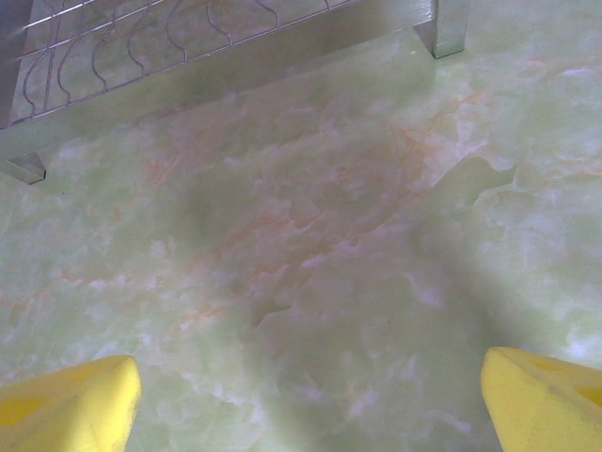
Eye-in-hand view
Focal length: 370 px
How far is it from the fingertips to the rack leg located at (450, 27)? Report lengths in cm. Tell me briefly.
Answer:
The separation between the fingertips and the rack leg located at (450, 27) measures 23.9 centimetres.
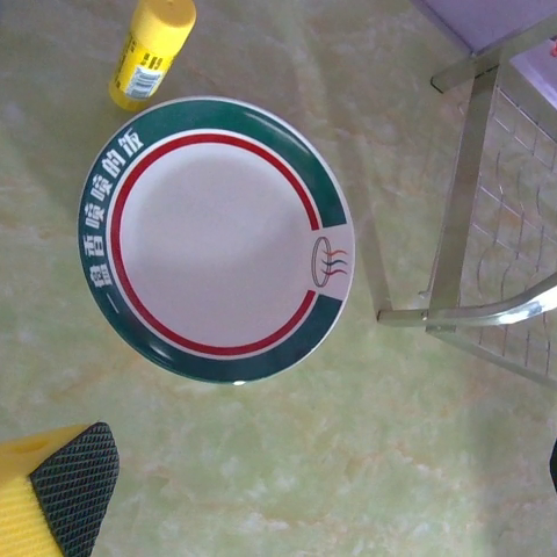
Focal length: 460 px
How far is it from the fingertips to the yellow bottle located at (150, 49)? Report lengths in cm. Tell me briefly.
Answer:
The separation between the fingertips and the yellow bottle located at (150, 49) measures 23.0 centimetres.
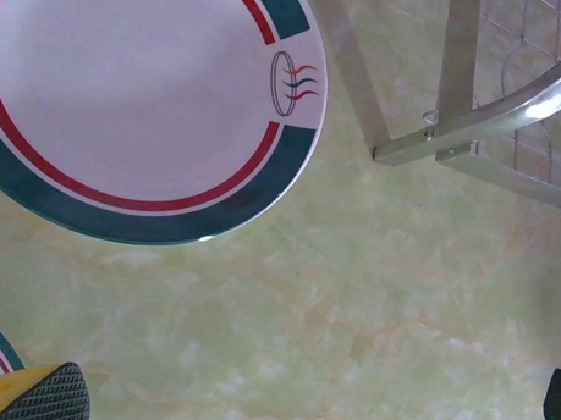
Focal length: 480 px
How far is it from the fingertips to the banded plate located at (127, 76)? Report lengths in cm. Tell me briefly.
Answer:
The separation between the fingertips and the banded plate located at (127, 76) measures 21.8 centimetres.
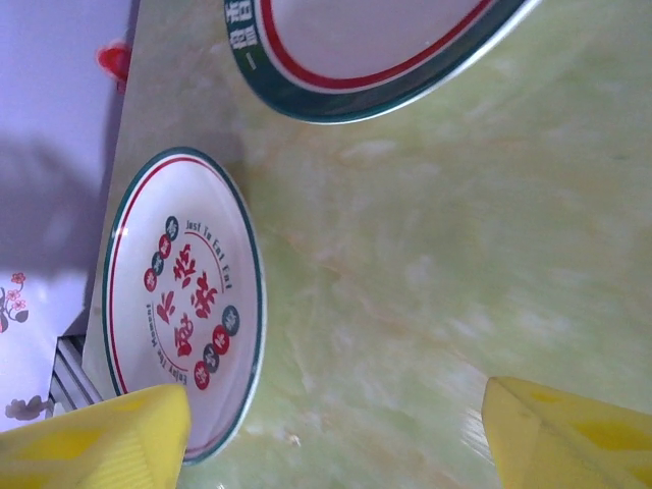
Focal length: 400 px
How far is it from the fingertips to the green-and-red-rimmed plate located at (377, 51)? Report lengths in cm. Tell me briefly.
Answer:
The separation between the fingertips and the green-and-red-rimmed plate located at (377, 51) measures 14.8 centimetres.
